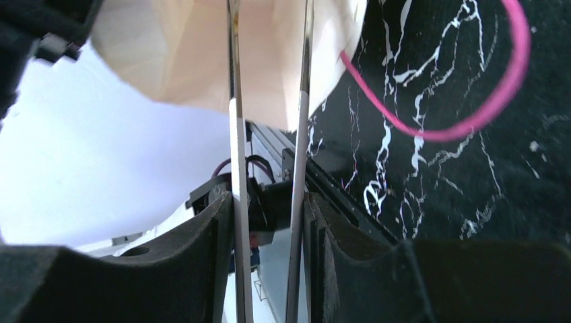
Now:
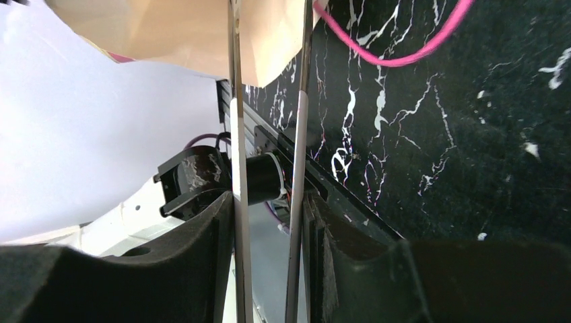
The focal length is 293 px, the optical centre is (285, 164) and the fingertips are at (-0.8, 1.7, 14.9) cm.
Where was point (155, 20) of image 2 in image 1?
[187, 63]
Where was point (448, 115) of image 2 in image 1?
[495, 163]
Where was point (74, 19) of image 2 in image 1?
[117, 65]
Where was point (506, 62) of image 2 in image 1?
[563, 116]
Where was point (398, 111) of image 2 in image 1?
[437, 151]
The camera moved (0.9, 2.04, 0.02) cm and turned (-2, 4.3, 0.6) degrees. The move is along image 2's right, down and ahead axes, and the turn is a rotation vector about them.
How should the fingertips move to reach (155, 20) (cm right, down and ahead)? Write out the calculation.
Same point in image 1: (187, 63)
Lens distortion: small
With the camera's turn undone = (187, 63) rotated by (2, -4.3, -0.6) degrees = (159, 49)
Shift in y = 49 - 20 = 29 px
Pixels from centre = 49 - 164 = -115 px
Depth = (focal length * move down - pixels from centre * move ahead) / shift = (293 * 2.04 - (-115) * 0.02) / 29 = (597.72 - (-2.3)) / 29 = 600.02 / 29 = 20.7 cm
Right of the camera ≈ -9.3 cm
Down from the camera ≈ -10.3 cm
From the fingertips = (right, down, depth) - fingertips = (-9.3, -10.3, 20.7) - (-0.8, 1.7, 14.9) = (-8.5, -12.0, 5.8) cm
Would the fingertips close on that exact spot? no
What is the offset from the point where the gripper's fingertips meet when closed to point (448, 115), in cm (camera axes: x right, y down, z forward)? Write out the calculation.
Same point in image 1: (495, 163)
Lens distortion: small
With the camera's turn undone = (495, 163) rotated by (2, -4.3, -0.6) degrees = (463, 151)
Shift in y = 151 - 115 = 36 px
Pixels from centre = 151 - 164 = -13 px
Depth = (focal length * move down - pixels from centre * move ahead) / shift = (293 * 2.04 - (-13) * 0.02) / 36 = (597.72 - (-0.26)) / 36 = 597.98 / 36 = 16.6 cm
Right of the camera = (x - centre x) * depth / focal length = (448 - 285) * 16.6 / 293 = 9.2 cm
Down from the camera = (y - centre y) * depth / focal length = (115 - 164) * 16.6 / 293 = -2.8 cm
From the fingertips = (right, down, depth) - fingertips = (9.2, -2.8, 16.6) - (-0.8, 1.7, 14.9) = (10.0, -4.5, 1.7) cm
Would the fingertips close on that exact spot? no
